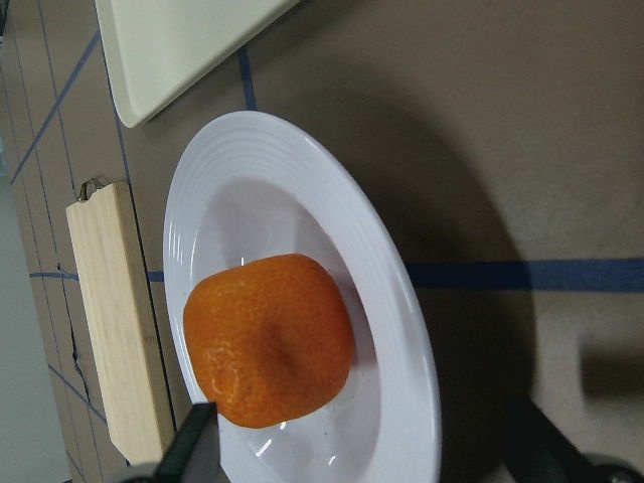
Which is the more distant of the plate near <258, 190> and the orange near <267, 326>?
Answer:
The plate.
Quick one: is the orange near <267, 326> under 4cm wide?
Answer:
No.
